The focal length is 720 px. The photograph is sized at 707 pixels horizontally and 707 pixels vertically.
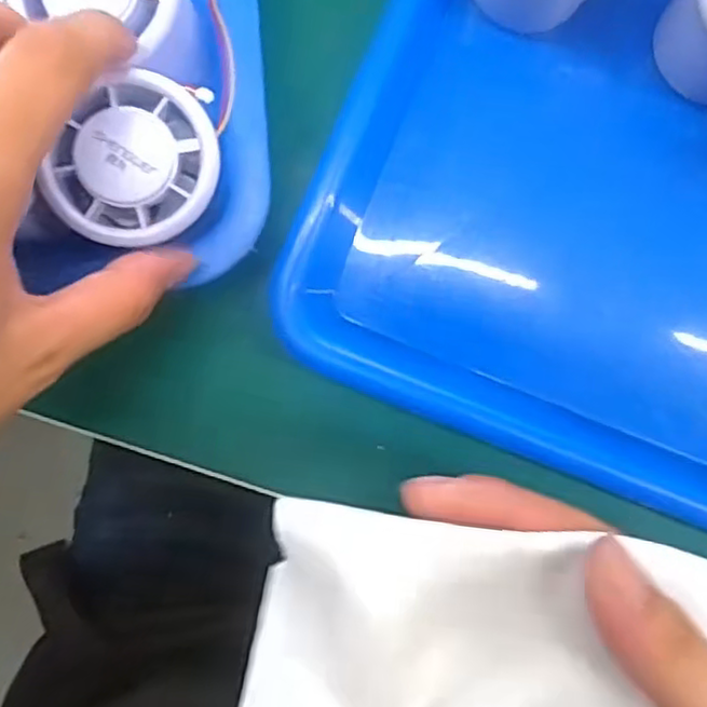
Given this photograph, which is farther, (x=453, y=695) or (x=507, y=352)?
(x=507, y=352)

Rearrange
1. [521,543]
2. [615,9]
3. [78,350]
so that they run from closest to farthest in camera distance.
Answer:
[521,543] < [78,350] < [615,9]

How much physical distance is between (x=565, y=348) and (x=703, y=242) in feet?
0.247

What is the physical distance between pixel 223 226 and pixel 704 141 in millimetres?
199

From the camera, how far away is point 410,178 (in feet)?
0.932

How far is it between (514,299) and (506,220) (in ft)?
0.110

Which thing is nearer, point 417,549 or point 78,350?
point 417,549

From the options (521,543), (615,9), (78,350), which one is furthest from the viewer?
(615,9)

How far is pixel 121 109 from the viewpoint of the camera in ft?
0.749

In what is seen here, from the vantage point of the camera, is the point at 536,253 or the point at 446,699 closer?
the point at 446,699

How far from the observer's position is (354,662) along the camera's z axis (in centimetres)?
20.4

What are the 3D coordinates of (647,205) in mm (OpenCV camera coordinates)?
(126, -63, 295)

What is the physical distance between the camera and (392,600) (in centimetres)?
19.7

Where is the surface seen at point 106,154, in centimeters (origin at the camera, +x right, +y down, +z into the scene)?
(-7.9, -6.4, 22.8)

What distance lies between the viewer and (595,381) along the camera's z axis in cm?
30.4

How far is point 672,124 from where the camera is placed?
28.1cm

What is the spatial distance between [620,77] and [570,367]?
0.123 meters

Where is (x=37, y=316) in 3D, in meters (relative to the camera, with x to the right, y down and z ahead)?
(-0.088, -0.011, 0.206)

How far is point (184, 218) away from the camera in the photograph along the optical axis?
0.239 meters

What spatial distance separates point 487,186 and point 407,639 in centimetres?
17.7

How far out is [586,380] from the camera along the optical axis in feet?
0.997

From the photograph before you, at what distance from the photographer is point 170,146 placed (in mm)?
232

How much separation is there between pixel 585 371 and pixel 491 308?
5.0 cm
